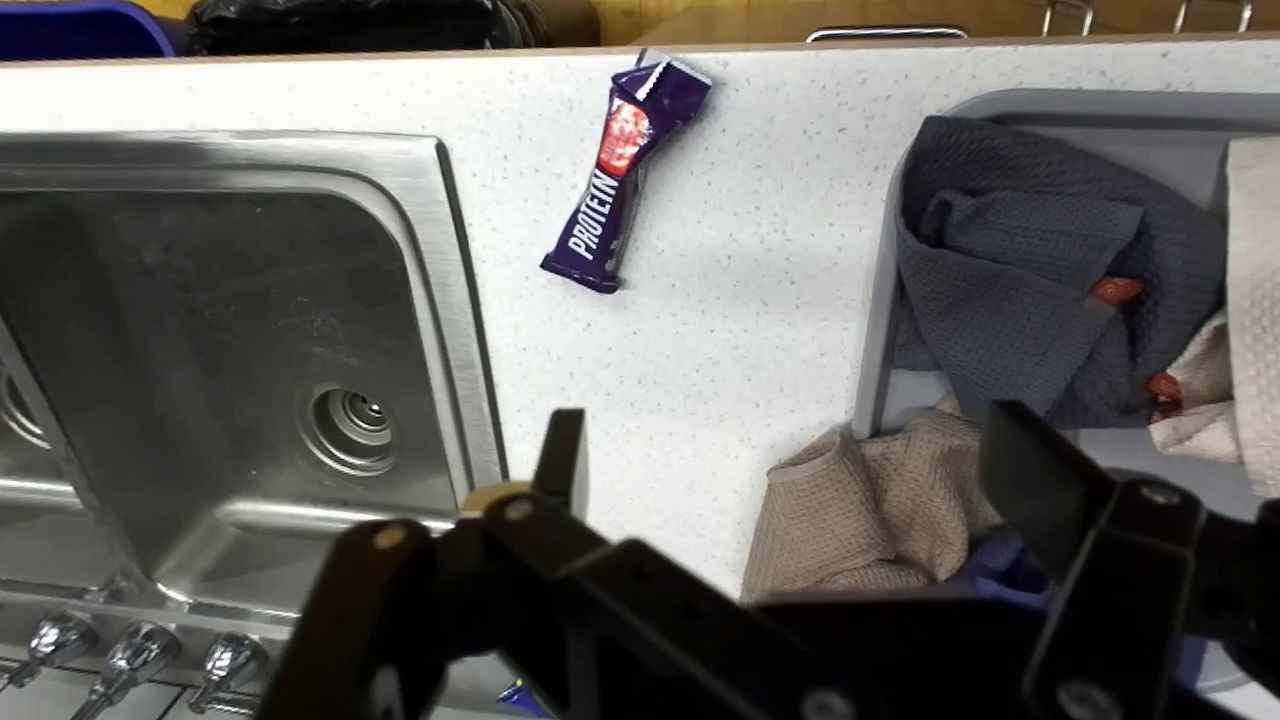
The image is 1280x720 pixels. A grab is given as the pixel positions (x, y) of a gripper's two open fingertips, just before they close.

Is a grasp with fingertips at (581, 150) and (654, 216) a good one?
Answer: Yes

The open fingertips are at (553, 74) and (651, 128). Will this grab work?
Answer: No

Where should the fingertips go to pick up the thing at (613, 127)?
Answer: [[582, 158], [659, 197]]

